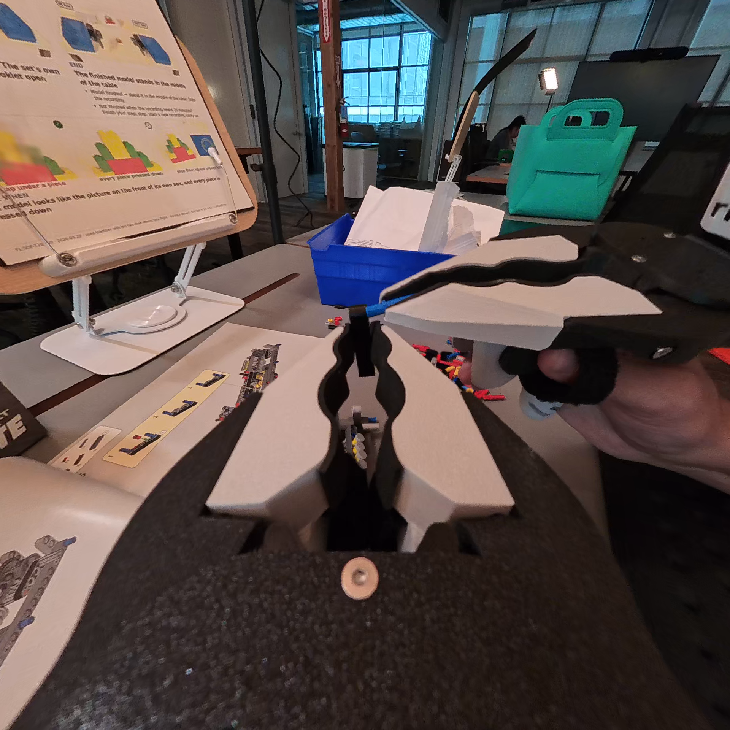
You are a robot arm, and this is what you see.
nearer the camera? the spot at pixel x=284, y=162 or the spot at pixel x=471, y=183
Reply in plain English. -> The spot at pixel x=471, y=183, I think.
Where along the depth axis is the spot at pixel x=30, y=506, counting from the camera? (Unit: inches) Reply in plain English. -> Approximately 8.0 inches.
Say the depth of the spot at pixel x=728, y=189. (Unit: inches) Reply in plain English. -> Its depth is about 5.2 inches.
Please tell me the depth of the spot at pixel x=514, y=133 as seen from the camera. (Unit: inches) Reply in plain English. -> About 146.7 inches.
